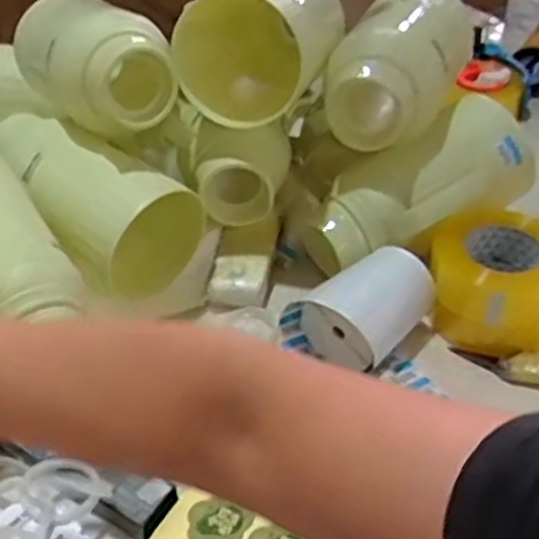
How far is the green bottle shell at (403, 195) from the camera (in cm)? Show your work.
Edge pixels: (305, 251), (521, 126)
Physical span: about 27.3 cm
Span in pixels = sqrt((521 - 305)^2 + (251 - 126)^2) = 250 px
Focal length: about 770 px
Distance = focal length * physical span / span in pixels = 770 * 27.3 / 250 = 84.1 cm
